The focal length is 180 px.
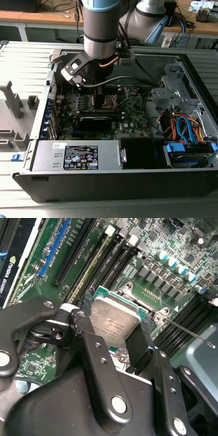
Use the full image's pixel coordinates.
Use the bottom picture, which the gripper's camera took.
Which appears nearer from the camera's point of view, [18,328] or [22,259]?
[18,328]

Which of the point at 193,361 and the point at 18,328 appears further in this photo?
the point at 193,361

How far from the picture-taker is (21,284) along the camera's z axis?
12.1 centimetres

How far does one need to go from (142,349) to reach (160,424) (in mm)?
65

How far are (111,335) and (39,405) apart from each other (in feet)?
0.340

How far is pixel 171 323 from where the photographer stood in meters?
0.226

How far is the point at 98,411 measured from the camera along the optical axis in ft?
0.198

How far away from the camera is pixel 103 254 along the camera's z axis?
178 mm

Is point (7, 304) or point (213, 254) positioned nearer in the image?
point (7, 304)

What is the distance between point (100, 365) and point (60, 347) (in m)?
0.043

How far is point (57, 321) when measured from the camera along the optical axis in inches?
4.01

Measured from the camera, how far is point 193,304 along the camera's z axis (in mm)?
210

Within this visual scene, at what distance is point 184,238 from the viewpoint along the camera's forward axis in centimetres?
17.8

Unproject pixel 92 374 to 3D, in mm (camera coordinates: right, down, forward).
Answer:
(-6, 18, 70)

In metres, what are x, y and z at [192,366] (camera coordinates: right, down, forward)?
(0.104, 0.050, 0.228)

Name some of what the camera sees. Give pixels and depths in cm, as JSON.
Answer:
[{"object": "cpu", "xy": [115, 319], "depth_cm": 14.4}]

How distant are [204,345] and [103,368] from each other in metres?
0.202

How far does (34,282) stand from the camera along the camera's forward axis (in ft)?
0.583
